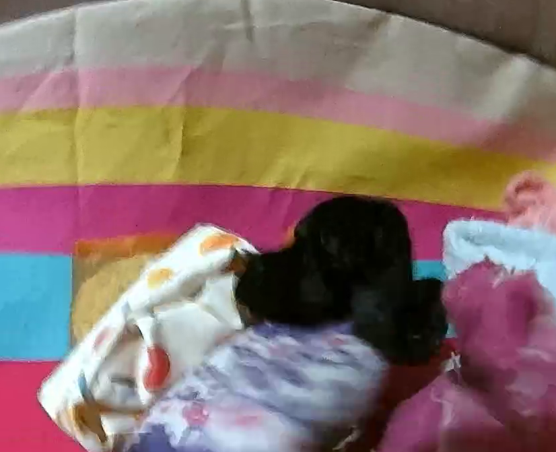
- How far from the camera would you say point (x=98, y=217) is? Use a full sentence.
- Point (x=98, y=217) is at a depth of 22.5 cm.
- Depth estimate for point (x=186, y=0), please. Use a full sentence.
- The camera's distance to point (x=186, y=0) comes out to 21.4 cm.
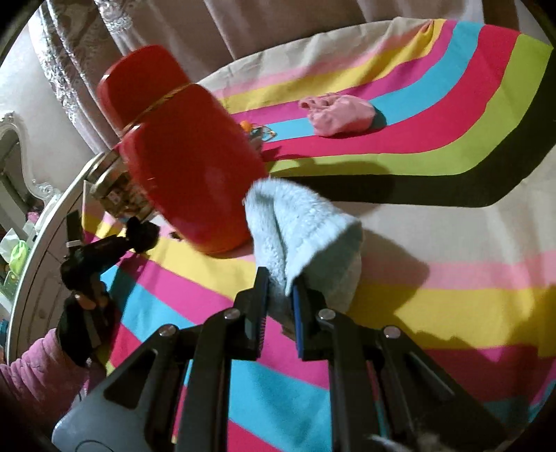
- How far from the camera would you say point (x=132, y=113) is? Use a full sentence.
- Point (x=132, y=113) is at a depth of 13.3 cm.
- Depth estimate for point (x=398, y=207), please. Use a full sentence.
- The camera's distance to point (x=398, y=207) comes out to 17.9 cm.
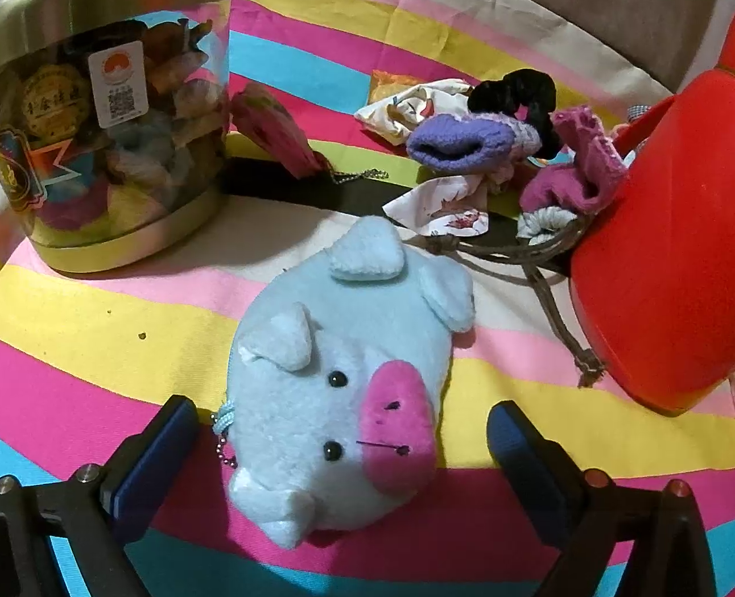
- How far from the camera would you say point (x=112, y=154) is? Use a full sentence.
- Point (x=112, y=154) is at a depth of 9.9 cm.
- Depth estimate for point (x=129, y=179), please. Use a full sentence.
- The camera's distance to point (x=129, y=179) comes out to 11.3 cm.
